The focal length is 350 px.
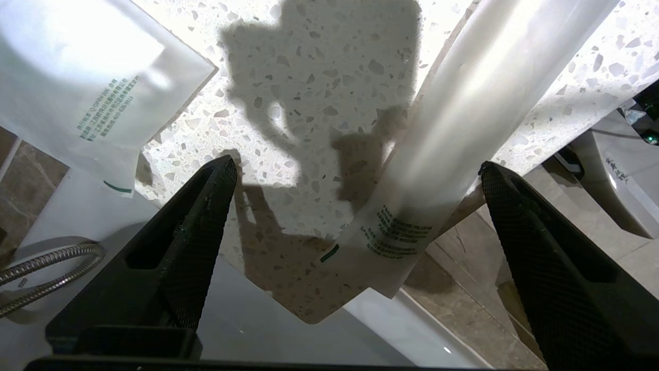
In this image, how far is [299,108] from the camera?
12.3cm

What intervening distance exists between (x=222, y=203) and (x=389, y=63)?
7.0 centimetres

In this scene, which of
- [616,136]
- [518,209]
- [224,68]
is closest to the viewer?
[518,209]

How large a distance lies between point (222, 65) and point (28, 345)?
645mm

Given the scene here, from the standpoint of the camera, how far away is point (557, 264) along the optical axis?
78 mm

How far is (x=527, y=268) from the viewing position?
0.294ft

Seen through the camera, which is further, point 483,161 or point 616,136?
point 616,136

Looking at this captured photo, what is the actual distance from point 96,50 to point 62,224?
0.411 m

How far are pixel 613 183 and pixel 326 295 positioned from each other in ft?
2.347

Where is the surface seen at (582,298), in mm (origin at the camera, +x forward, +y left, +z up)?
(70, -52, -23)

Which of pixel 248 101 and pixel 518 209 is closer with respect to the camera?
pixel 518 209

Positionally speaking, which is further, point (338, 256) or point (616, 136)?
point (616, 136)

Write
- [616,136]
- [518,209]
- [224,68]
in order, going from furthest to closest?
[616,136] → [224,68] → [518,209]

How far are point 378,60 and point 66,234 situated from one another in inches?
18.73

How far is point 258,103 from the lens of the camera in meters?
0.124

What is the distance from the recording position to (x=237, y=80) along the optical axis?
121 mm

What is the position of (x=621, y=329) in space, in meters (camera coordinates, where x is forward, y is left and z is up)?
(0.062, -0.053, -0.026)

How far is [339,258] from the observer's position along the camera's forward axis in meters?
0.145

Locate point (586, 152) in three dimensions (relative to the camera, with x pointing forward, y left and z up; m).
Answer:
(0.638, -0.479, 0.062)

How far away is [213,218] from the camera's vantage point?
9.9 centimetres

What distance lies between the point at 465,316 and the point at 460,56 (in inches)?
18.03

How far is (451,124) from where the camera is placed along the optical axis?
0.369 ft

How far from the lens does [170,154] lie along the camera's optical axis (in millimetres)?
136
